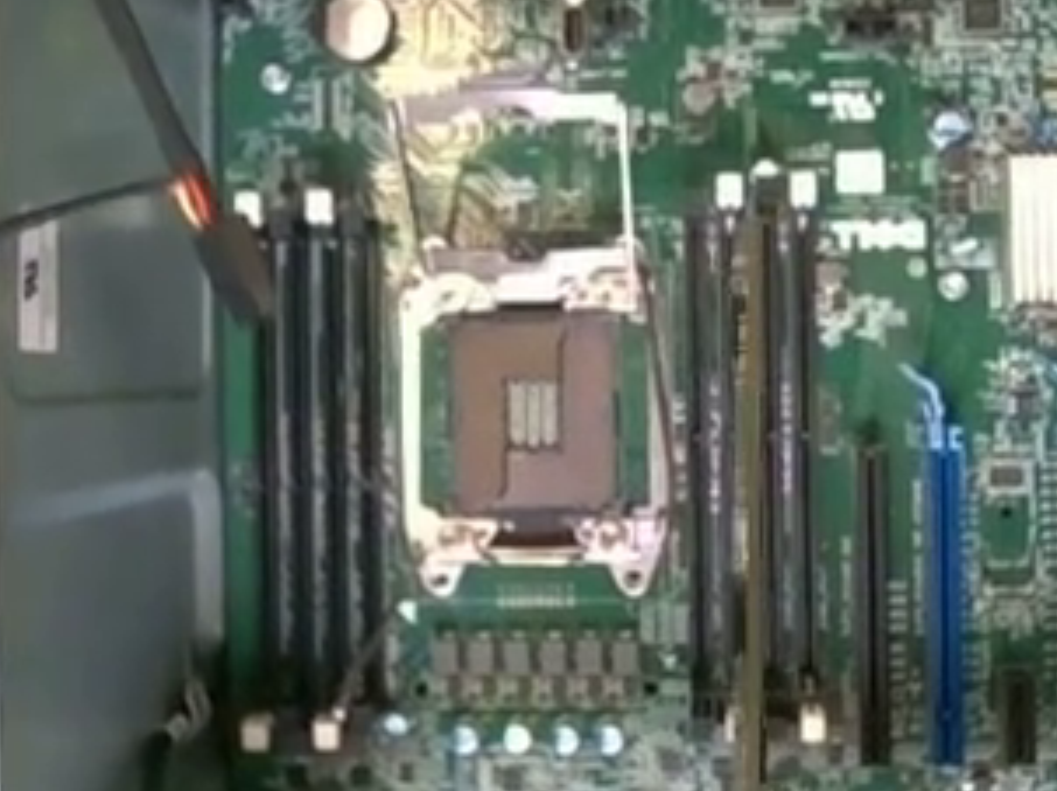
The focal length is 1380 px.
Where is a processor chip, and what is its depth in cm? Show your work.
Location: (530, 369)
Edge pixels: (533, 309), (533, 516)
Size in the image = 516 - 309 = 207 px
Physical size ~ 6.0 cm
Distance from the camera = focal length * physical size / size in the image = 1380 * 6.0 / 207 = 40.0 cm
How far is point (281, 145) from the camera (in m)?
0.408
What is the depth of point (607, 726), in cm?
39.2
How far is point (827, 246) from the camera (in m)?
0.401
